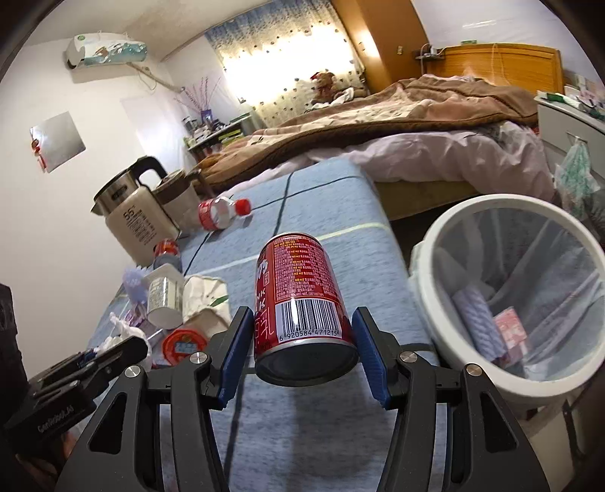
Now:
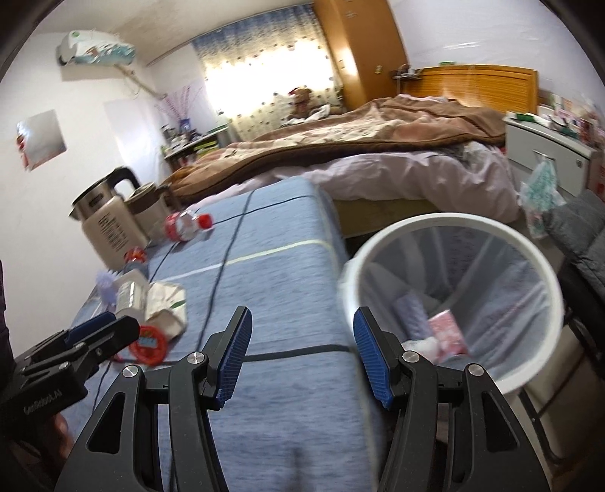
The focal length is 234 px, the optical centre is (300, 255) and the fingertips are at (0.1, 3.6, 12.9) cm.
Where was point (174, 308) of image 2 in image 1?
[215, 305]
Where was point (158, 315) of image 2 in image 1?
[198, 315]
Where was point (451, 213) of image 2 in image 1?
[508, 195]
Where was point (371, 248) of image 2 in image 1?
[438, 231]
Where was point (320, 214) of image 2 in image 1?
[371, 195]
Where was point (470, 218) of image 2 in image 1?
[527, 200]
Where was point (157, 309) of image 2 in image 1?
[197, 308]
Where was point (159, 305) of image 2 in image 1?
[199, 304]
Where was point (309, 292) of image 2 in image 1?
[379, 282]
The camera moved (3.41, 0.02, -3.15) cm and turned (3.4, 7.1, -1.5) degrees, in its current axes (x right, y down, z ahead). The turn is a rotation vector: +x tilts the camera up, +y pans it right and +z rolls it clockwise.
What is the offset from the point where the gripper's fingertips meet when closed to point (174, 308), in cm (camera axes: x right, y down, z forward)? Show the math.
In image 1: (215, 305)
Lens distortion: too large to triangulate
Depth by eye ≈ 25.1 cm
Right of the camera ≈ -15.6 cm
Down from the camera ≈ 6.5 cm
From the fingertips = (right, down, depth) − fingertips = (-15.6, 6.5, 25.1) − (0.1, 3.6, 12.9) = (-15.7, 2.9, 12.2) cm
If I closed now, would that point be between the fingertips? no
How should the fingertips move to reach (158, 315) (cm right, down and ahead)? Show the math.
In image 1: (198, 315)
Lens distortion: too large to triangulate
Depth by eye ≈ 21.6 cm
Right of the camera ≈ -15.7 cm
Down from the camera ≈ 6.6 cm
From the fingertips = (right, down, depth) − fingertips = (-15.7, 6.6, 21.6) − (0.1, 3.6, 12.9) = (-15.8, 3.0, 8.7) cm
If I closed now, would that point be between the fingertips? no
